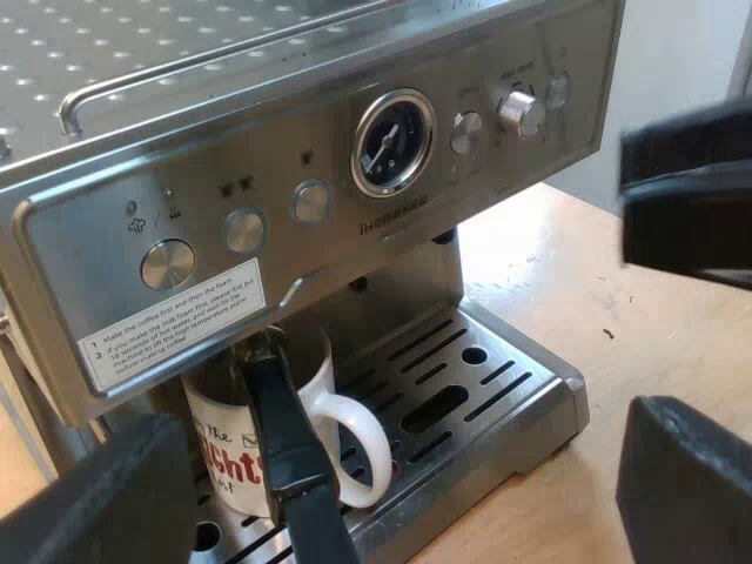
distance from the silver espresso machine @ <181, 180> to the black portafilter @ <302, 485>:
117 mm
